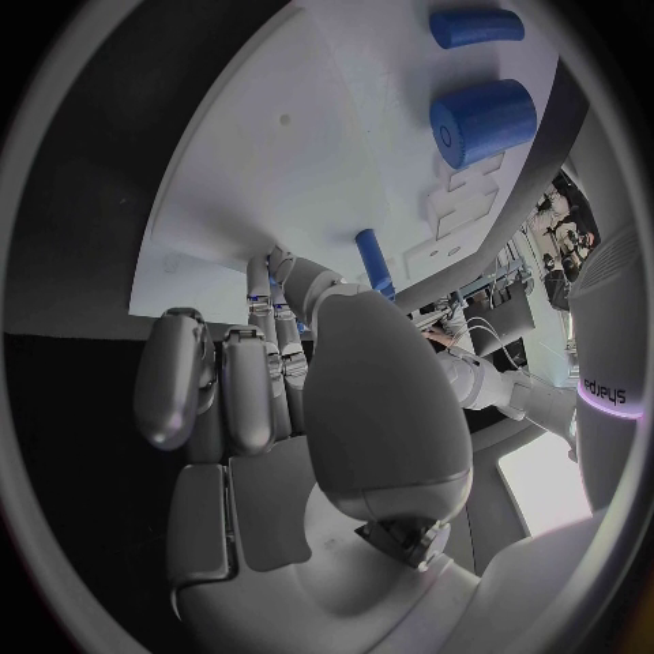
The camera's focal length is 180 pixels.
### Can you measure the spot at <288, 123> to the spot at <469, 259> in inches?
Roughly 18.3 in in a straight line.

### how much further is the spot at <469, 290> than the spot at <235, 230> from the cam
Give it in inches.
It's 37.3 in deeper.

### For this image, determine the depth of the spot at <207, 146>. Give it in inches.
That's 2.1 in.

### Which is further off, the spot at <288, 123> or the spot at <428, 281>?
The spot at <428, 281>, I'd say.

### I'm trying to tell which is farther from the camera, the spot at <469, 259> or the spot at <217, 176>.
I think the spot at <469, 259>.

